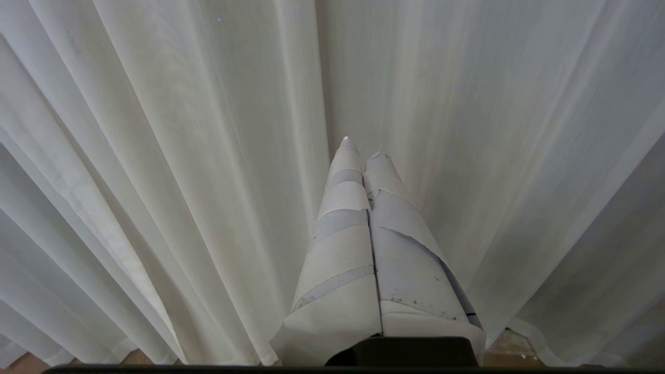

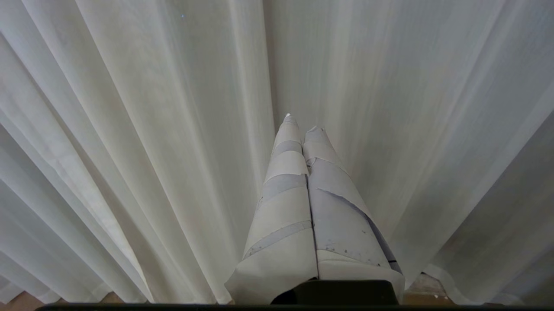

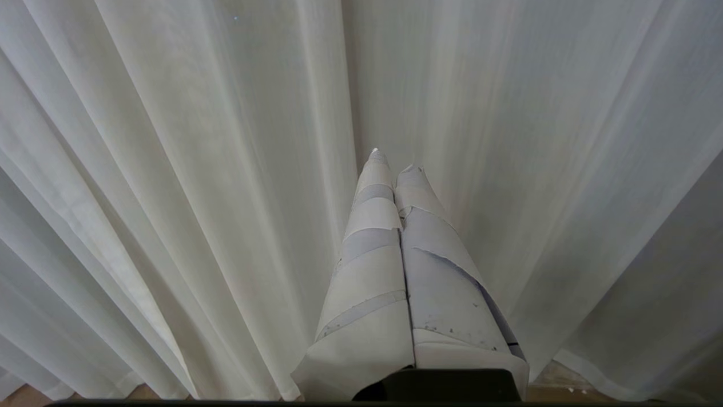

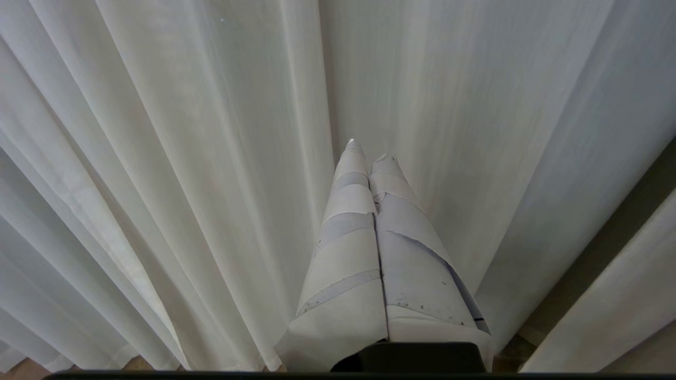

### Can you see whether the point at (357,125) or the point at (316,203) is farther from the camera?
The point at (316,203).

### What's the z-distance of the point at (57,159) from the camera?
44.5 centimeters.

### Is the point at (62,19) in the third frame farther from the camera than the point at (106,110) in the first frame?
No.

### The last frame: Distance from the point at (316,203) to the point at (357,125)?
15.6 centimeters.

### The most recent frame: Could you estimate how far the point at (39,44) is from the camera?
36.5 centimeters.

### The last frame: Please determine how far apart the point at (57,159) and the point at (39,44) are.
14.9 centimeters.

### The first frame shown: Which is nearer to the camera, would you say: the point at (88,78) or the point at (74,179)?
The point at (88,78).

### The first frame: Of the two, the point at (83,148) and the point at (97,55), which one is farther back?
The point at (83,148).

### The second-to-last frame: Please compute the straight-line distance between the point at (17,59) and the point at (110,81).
8.1 centimeters.

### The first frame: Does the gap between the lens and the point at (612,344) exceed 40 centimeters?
Yes.

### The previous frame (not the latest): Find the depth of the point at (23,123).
40.4 centimeters.

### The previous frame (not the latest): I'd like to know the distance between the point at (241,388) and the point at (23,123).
69.0 centimeters.

